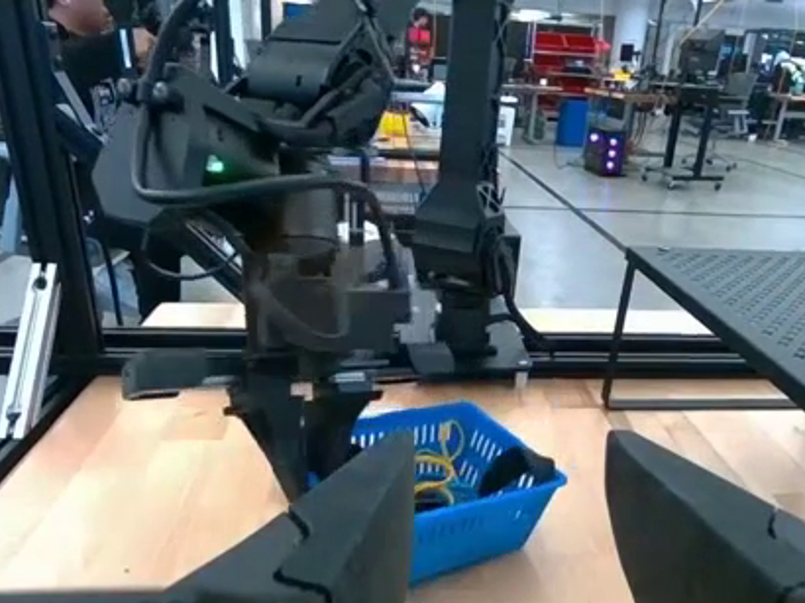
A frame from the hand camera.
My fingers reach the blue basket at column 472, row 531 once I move 0cm to the left, 18cm down and 22cm forward.
